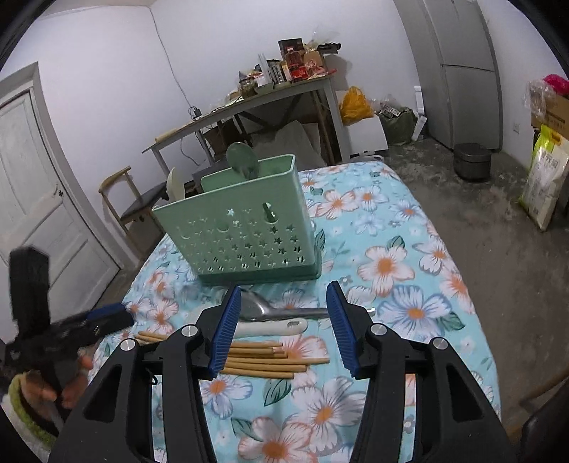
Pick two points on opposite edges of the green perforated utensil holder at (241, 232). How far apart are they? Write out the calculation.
Actual size ~ 15.2 cm
Opposite edges: (219, 171), (251, 283)
Size in the image = sqrt((251 - 219)**2 + (283 - 171)**2) = 116 px
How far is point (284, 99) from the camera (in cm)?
165.3
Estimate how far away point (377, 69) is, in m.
1.474
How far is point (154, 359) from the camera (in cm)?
6.3
